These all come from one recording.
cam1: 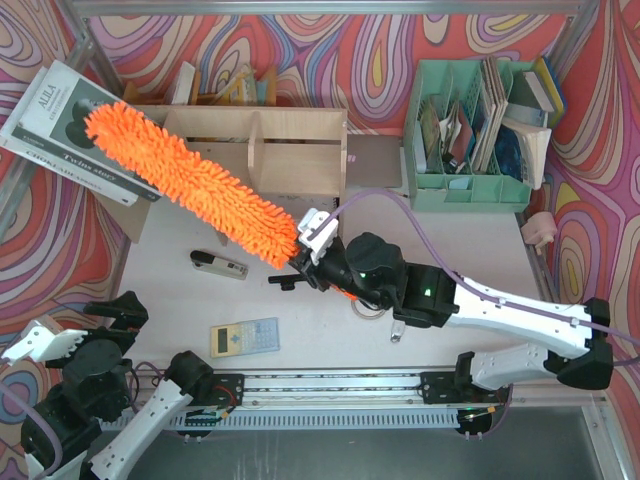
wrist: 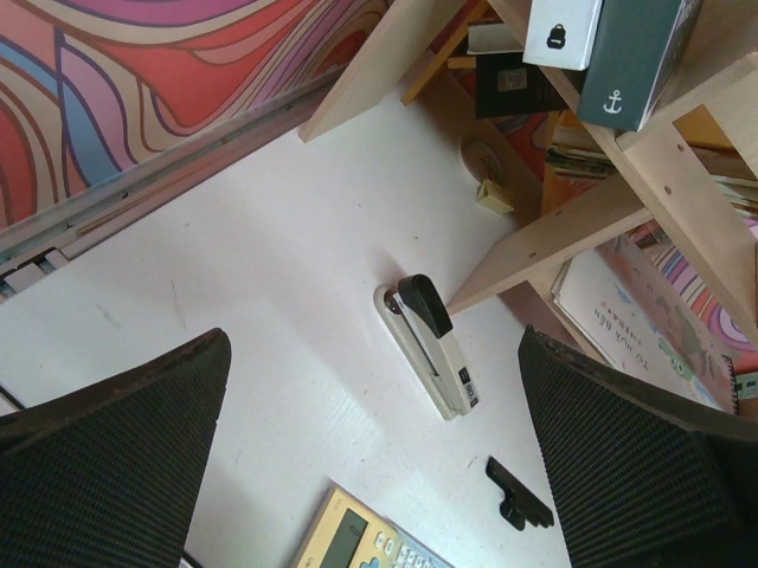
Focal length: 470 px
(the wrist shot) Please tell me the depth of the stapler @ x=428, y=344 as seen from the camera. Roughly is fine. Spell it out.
Forty-five centimetres
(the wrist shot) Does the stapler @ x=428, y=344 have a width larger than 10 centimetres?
No
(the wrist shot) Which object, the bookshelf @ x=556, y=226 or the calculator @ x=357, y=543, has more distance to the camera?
The bookshelf
